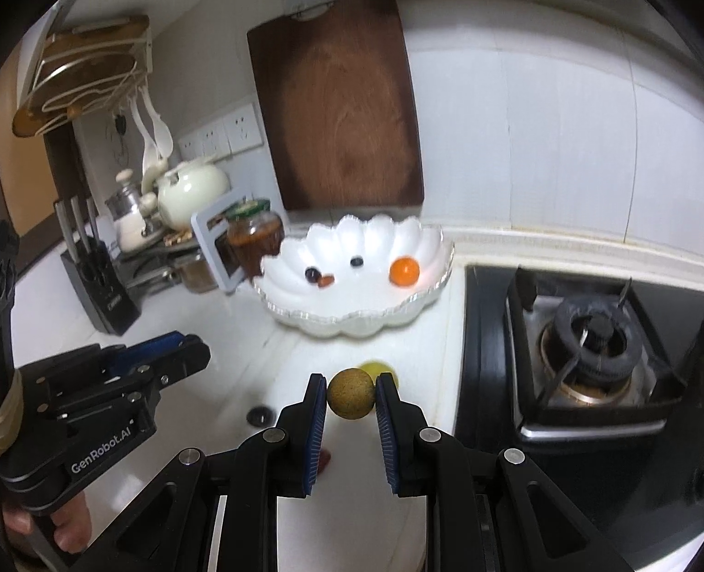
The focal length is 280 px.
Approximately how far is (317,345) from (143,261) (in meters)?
0.644

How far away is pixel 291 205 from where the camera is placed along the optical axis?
52.7 centimetres

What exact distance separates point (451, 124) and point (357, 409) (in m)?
0.436

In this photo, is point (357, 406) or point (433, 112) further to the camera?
point (433, 112)

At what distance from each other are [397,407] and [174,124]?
2.504 ft

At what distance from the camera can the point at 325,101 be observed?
39.0cm

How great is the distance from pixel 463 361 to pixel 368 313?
12.2 cm

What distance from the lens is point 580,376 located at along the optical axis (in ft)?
0.640

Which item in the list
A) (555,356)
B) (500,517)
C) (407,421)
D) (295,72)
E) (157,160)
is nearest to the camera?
(500,517)

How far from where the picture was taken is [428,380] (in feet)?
0.913

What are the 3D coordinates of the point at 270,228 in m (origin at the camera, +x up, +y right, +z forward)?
(0.098, -0.136, 0.453)

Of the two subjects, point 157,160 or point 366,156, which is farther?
point 157,160

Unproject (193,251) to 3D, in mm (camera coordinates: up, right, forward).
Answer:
(70, -303, 480)

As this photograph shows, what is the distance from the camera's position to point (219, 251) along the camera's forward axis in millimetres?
464

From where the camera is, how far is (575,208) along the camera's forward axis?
366mm

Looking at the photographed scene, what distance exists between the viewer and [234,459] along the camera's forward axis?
6.2cm

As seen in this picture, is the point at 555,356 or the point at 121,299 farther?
the point at 121,299

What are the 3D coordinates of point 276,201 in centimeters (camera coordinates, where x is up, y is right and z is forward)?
(18.1, -16.0, 57.1)

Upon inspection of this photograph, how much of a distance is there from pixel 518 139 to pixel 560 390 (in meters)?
0.366

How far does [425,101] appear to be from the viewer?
36.7 cm

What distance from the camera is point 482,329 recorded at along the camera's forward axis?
32.1cm

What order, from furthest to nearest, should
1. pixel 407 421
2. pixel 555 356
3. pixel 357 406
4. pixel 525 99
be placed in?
pixel 525 99 > pixel 555 356 > pixel 357 406 > pixel 407 421

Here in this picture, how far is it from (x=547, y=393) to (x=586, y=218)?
0.384 m
